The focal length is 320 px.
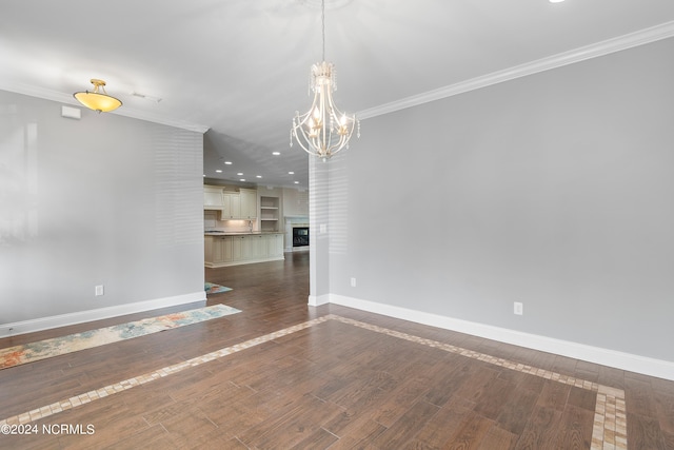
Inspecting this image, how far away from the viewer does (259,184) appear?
1148cm

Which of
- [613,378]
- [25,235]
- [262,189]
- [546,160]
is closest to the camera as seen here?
[613,378]

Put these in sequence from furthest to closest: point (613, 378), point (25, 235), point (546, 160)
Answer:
point (25, 235)
point (546, 160)
point (613, 378)

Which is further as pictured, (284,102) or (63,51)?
(284,102)

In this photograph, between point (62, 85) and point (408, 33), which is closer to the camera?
point (408, 33)

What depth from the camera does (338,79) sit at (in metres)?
3.40

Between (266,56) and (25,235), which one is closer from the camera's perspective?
(266,56)

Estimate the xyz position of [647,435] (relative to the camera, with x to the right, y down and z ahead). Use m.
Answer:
(1.83, 1.24, 1.88)

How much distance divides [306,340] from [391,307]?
4.31 ft

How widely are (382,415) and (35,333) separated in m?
3.94

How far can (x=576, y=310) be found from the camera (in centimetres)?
288

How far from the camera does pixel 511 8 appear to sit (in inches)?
89.4

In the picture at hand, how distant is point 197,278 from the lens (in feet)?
16.5

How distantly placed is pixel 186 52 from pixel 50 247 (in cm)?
285

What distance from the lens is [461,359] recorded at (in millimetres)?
2887

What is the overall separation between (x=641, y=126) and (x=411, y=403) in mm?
2858

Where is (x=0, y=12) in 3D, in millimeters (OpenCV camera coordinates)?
(-2381, -1505, 2250)

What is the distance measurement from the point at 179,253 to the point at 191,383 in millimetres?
2764

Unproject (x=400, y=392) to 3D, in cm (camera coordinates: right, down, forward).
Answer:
(47, 124, 236)

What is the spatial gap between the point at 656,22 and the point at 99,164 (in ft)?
18.9

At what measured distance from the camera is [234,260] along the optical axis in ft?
30.1

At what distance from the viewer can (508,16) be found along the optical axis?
92.7 inches

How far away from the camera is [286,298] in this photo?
521 cm
